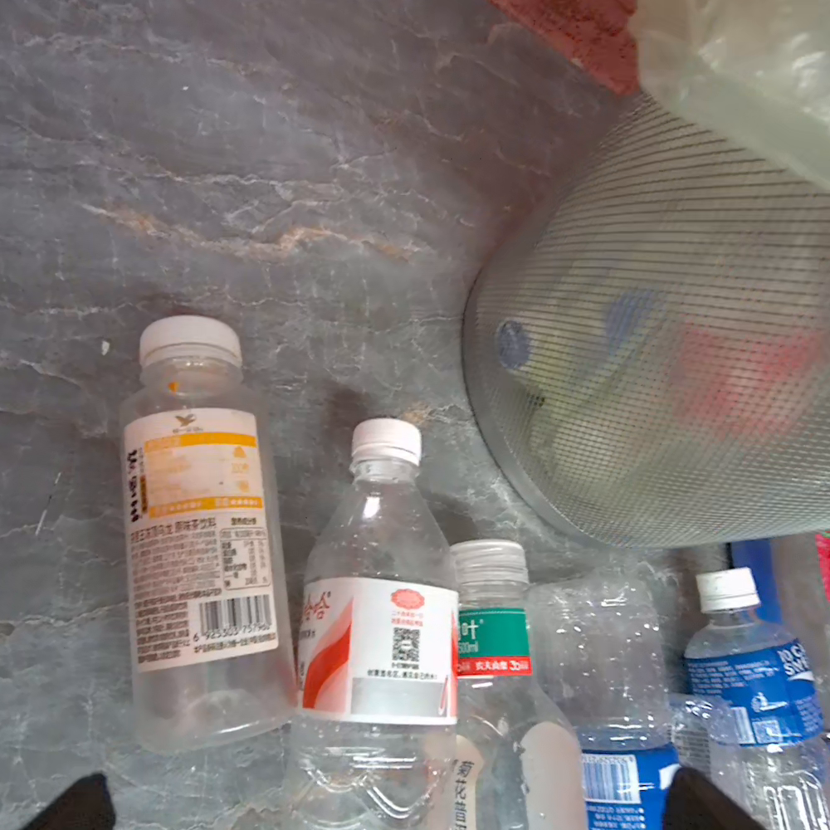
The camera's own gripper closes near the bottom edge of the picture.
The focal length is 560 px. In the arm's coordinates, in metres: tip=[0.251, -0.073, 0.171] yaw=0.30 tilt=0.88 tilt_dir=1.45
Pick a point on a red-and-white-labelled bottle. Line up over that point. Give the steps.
Red-and-white-labelled bottle: at (377, 646)
Where the gripper would land: (245, 737)
Offset right in the image ~ 0.046 m
Offset up in the image ~ 0.029 m
Image right, in the arm's axes = (cos(yaw), sin(yaw)) = (cos(0.30), sin(0.30)) = (0.955, 0.296)
Image up, in the arm's axes = (-sin(yaw), cos(yaw)) = (-0.296, 0.955)
Move = offset right * image right + offset up * image up = 0.046 * (0.955, 0.296) + 0.029 * (-0.296, 0.955) = (0.035, 0.041) m
Target = tip + move = (0.251, -0.073) + (0.035, 0.041) = (0.286, -0.032) m
Distance to move = sqrt(0.035**2 + 0.041**2) = 0.054 m
Lined up to begin with (within 0.02 m)? 0.054 >= 0.02, so no
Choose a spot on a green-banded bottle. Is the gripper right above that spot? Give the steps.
Green-banded bottle: at (492, 636)
Where the gripper would land: (245, 737)
Offset right in the image ~ 0.110 m
Offset up in the image ~ 0.034 m
Image right, in the arm's axes = (cos(yaw), sin(yaw)) = (cos(0.30), sin(0.30)) = (0.955, 0.296)
Image up, in the arm's axes = (-sin(yaw), cos(yaw)) = (-0.296, 0.955)
Move = offset right * image right + offset up * image up = 0.110 * (0.955, 0.296) + 0.034 * (-0.296, 0.955) = (0.095, 0.065) m
Target = tip + move = (0.251, -0.073) + (0.095, 0.065) = (0.346, -0.008) m
Distance to move = sqrt(0.095**2 + 0.065**2) = 0.115 m
Lined up (within 0.02 m)? 0.115 >= 0.02, so no
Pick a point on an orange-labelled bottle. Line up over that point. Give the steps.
Orange-labelled bottle: at (202, 544)
Where the gripper would land: (245, 737)
Offset right in the image ~ -0.020 m
Offset up in the image ~ 0.060 m
Image right, in the arm's axes = (cos(yaw), sin(yaw)) = (cos(0.30), sin(0.30)) = (0.955, 0.296)
Image up, in the arm's axes = (-sin(yaw), cos(yaw)) = (-0.296, 0.955)
Move = offset right * image right + offset up * image up = -0.020 * (0.955, 0.296) + 0.060 * (-0.296, 0.955) = (-0.037, 0.051) m
Target = tip + move = (0.251, -0.073) + (-0.037, 0.051) = (0.214, -0.022) m
Distance to move = sqrt((-0.037)**2 + 0.051**2) = 0.063 m
Lined up to begin with (within 0.02 m)? 0.063 >= 0.02, so no
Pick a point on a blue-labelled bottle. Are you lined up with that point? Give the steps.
Blue-labelled bottle: at (750, 681)
Where the gripper would land: (245, 737)
Offset right in the image ~ 0.282 m
Offset up in the image ~ 0.014 m
Image right, in the arm's axes = (cos(yaw), sin(yaw)) = (cos(0.30), sin(0.30)) = (0.955, 0.296)
Image up, in the arm's axes = (-sin(yaw), cos(yaw)) = (-0.296, 0.955)
Move = offset right * image right + offset up * image up = 0.282 * (0.955, 0.296) + 0.014 * (-0.296, 0.955) = (0.265, 0.097) m
Target = tip + move = (0.251, -0.073) + (0.265, 0.097) = (0.516, 0.024) m
Distance to move = sqrt(0.265**2 + 0.097**2) = 0.282 m
Lined up (within 0.02 m)? 0.282 >= 0.02, so no
